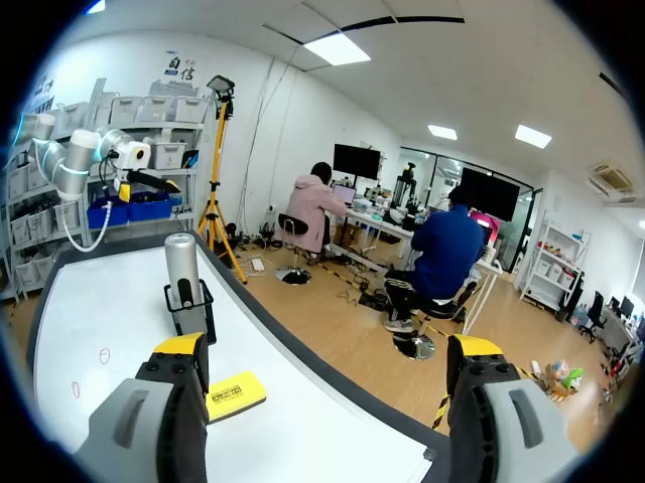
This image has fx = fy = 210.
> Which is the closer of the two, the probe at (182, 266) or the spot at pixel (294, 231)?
probe at (182, 266)
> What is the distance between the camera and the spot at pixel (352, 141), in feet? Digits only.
12.5
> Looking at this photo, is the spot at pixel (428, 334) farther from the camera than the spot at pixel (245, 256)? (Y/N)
N.
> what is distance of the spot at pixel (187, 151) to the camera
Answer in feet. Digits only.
5.0
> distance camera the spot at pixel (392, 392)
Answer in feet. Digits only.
3.4
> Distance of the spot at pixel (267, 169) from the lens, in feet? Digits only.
8.9
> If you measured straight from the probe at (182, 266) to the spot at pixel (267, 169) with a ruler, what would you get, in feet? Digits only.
9.0
